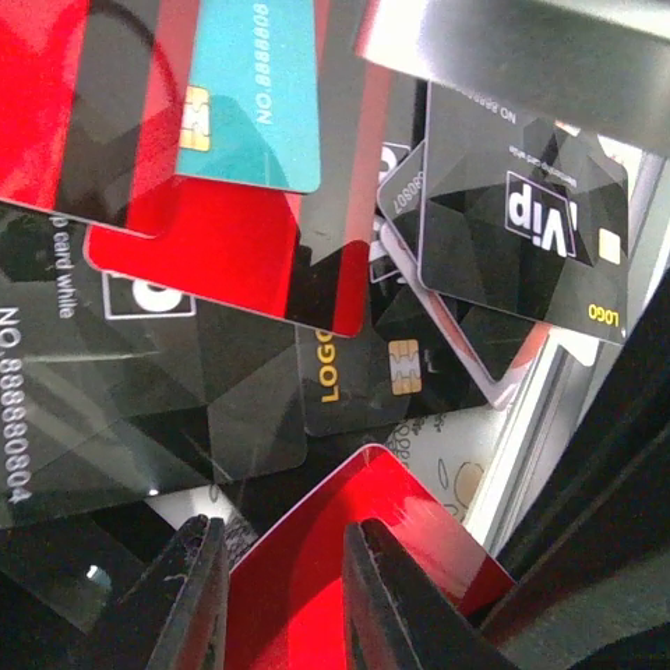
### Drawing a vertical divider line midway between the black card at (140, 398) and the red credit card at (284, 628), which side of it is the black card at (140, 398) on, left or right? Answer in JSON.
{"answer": "left"}

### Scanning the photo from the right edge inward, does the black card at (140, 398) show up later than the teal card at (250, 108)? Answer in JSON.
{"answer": "yes"}

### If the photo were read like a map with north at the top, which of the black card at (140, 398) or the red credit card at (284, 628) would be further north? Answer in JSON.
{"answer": "the black card"}

